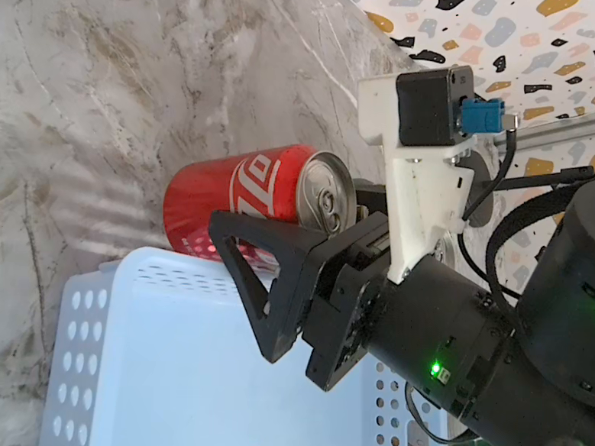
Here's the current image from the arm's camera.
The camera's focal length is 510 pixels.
The spot at pixel (x=578, y=24) appears at a camera distance of 637 millimetres.
The spot at pixel (x=586, y=405) appears at a camera distance of 194 millimetres.
The spot at pixel (x=561, y=132) appears at a camera distance of 873 millimetres.
The spot at pixel (x=112, y=69) appears at a camera distance of 335 millimetres.
The spot at pixel (x=207, y=72) appears at a camera distance of 400 millimetres.
The spot at pixel (x=538, y=404) appears at a camera distance of 202 millimetres.
